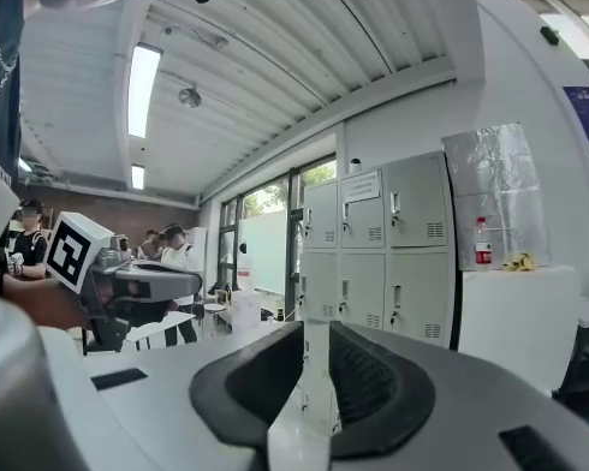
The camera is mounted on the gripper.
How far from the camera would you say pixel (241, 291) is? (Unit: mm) 2303 millimetres
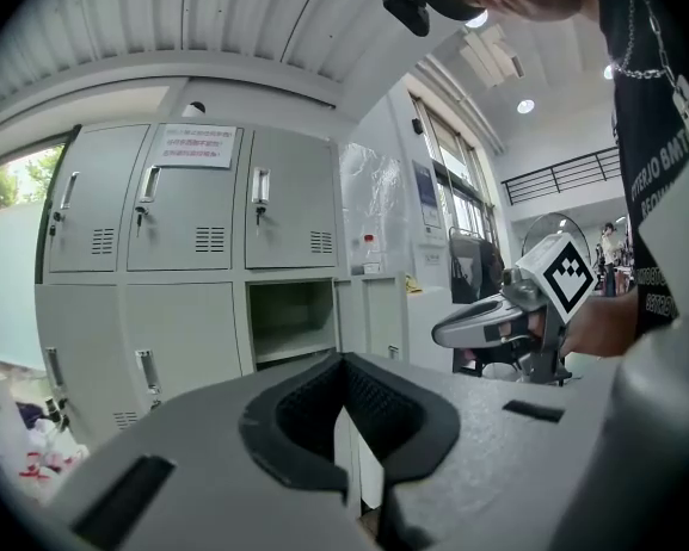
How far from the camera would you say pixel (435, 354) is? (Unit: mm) 688 millimetres
